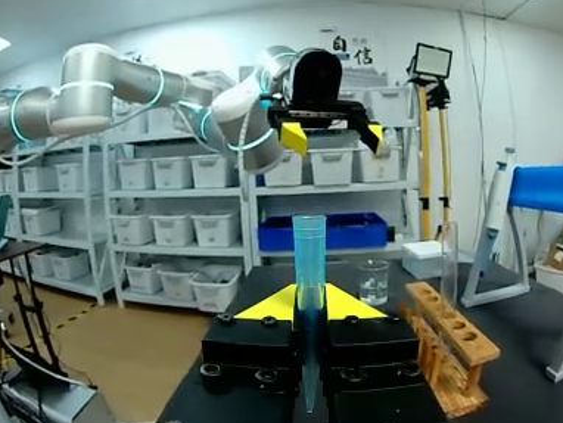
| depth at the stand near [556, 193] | 12.1 inches |
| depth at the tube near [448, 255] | 12.9 inches |
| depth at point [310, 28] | 95.0 inches |
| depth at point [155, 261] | 100.0 inches |
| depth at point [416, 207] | 94.7 inches |
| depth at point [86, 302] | 90.6 inches |
